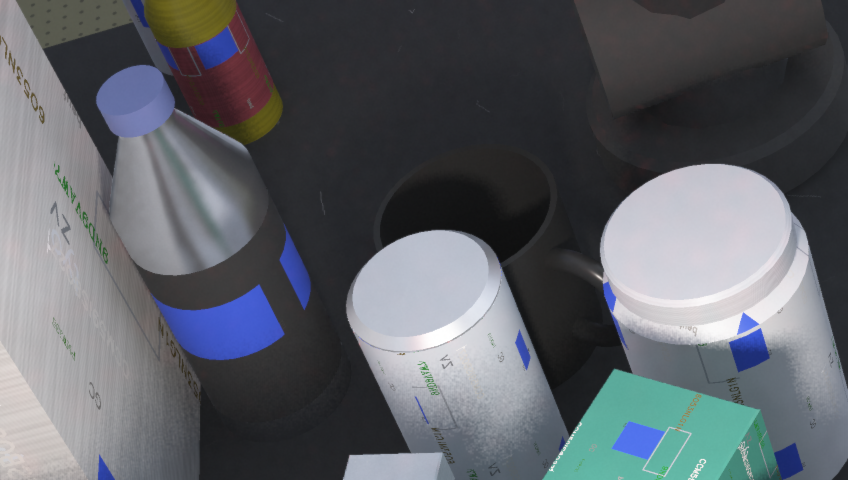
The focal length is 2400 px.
The segment joining the bottle at (220, 264) and the jar at (730, 306) has a length of 236 millimetres.
The camera is separated from the jar at (730, 306) by 910 millimetres.
From where the picture was taken, the bottle at (220, 264) is about 1030 millimetres away.
Seen from the camera, the spot at pixel (359, 86) lies at a depth of 1268 millimetres.
The can at (456, 357) and the spot at pixel (359, 86) are 335 millimetres apart.
Seen from the camera, the can at (456, 357) lies at a depth of 962 millimetres.
Relative to the camera, the spot at pixel (387, 46) sits at a depth of 1284 millimetres.
